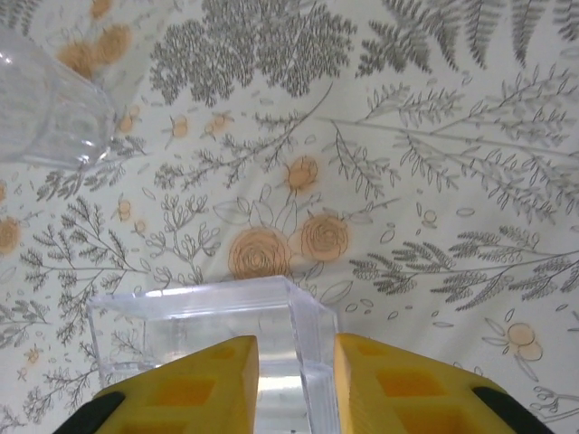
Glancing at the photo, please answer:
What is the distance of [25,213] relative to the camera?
27.5cm

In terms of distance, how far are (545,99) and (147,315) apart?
0.839ft

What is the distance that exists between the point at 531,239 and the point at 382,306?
77mm

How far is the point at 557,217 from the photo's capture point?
0.162 metres

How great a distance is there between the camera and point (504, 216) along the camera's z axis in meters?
0.170

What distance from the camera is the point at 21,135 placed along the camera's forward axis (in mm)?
196

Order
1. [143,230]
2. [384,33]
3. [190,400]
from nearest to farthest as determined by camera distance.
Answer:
[190,400] → [384,33] → [143,230]

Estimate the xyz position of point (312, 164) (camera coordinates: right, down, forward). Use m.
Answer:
(0.012, -0.030, 0.204)

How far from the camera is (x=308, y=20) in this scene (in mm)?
214

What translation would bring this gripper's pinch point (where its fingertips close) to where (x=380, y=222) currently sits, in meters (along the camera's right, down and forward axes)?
(0.046, -0.032, 0.095)

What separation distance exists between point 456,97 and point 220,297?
0.171 meters

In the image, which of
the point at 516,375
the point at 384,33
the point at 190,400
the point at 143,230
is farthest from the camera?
the point at 143,230

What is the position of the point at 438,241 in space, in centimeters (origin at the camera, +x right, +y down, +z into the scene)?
(7.4, 1.3, 17.8)

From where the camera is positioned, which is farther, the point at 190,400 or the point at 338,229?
the point at 338,229

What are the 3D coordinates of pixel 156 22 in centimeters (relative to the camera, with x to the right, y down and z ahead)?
(-9.8, -14.1, 25.3)

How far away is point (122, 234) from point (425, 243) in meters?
0.195

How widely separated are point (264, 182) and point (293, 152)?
0.025 m

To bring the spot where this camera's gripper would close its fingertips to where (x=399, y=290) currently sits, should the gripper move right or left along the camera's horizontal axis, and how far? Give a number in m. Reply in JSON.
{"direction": "right", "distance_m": 0.054}

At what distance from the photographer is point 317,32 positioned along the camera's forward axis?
21.1 cm

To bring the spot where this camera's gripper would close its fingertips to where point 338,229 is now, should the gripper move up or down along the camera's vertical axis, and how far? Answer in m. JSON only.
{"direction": "up", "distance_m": 0.029}

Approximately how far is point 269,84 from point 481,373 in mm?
195

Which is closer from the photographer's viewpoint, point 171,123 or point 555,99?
point 555,99

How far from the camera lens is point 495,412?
0.055 meters

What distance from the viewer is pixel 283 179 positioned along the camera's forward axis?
209 mm

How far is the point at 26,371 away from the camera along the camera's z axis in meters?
0.257

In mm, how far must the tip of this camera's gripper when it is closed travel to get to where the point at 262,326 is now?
114
